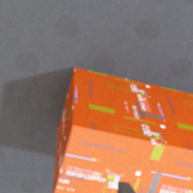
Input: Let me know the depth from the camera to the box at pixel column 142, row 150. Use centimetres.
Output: 20.4 cm
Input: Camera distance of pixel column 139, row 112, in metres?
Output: 0.229 m
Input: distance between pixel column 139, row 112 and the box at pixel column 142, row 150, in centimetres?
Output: 3.1 cm
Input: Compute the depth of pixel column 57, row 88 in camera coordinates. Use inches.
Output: 10.7 in
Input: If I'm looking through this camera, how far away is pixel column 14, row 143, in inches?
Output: 11.5 in
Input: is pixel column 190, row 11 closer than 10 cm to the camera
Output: no
